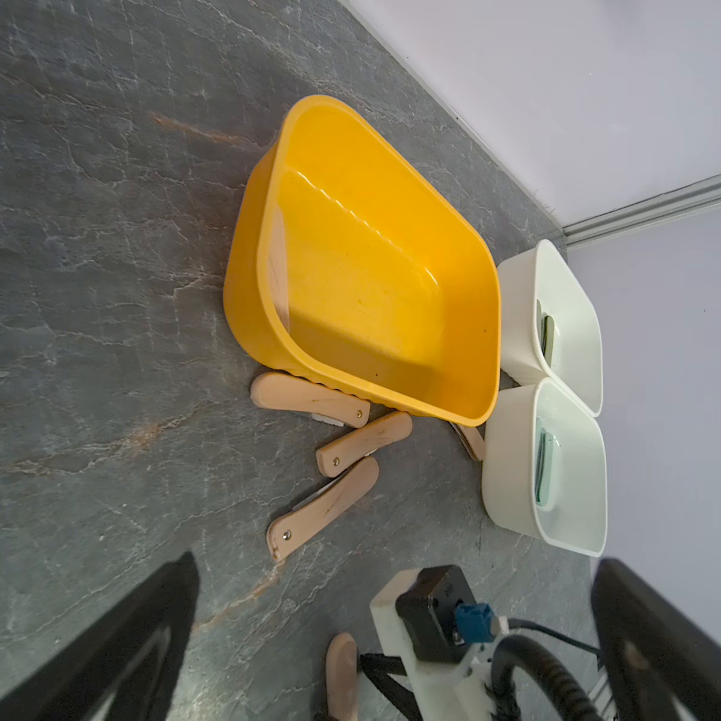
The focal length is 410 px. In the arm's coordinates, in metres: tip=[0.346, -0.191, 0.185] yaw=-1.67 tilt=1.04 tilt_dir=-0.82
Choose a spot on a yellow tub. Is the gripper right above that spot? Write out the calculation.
Yellow tub: at (362, 291)
Going straight down, the gripper lands at: (132, 521)
Offset right in the picture ≈ 0.151 m
Offset up in the picture ≈ 0.158 m
Picture right, in the arm's axes = (cos(yaw), sin(yaw)) = (cos(-1.67), sin(-1.67)) = (-0.099, -0.995)
Picture up, in the arm's axes = (-sin(yaw), cos(yaw)) = (0.995, -0.099)
Move = offset right · picture right + offset up · picture up = 0.151 · (-0.099, -0.995) + 0.158 · (0.995, -0.099) = (0.142, -0.166) m
New position = tip + move = (0.346, -0.191) + (0.142, -0.166) = (0.488, -0.357) m
Length of the move = √(0.142² + (-0.166)²) = 0.218 m
Lined up (within 0.02 m)? 0.218 ≥ 0.02, so no
